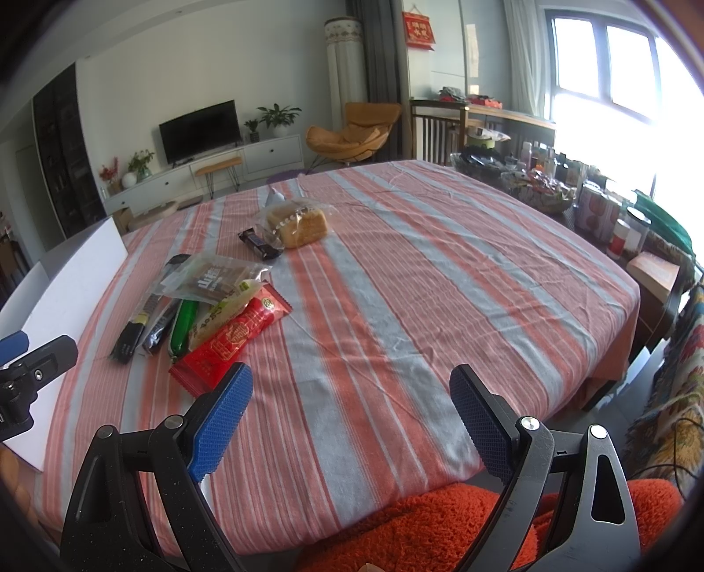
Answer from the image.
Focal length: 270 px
Could you check which is nearer to the camera, point (325, 95) or the striped cloth near (396, 286)?
Answer: the striped cloth near (396, 286)
Could you check which is nearer to the camera, point (155, 401) or point (476, 78)?
Answer: point (155, 401)
Could you check which is nearer to the camera, point (336, 254) or point (424, 145)?
Answer: point (336, 254)
Could you check which is nearer to the camera, point (394, 520) or point (498, 195)?
Answer: point (394, 520)
What's the spatial distance between the striped cloth near (396, 286) and point (394, 520)?
Answer: ~9.4 inches
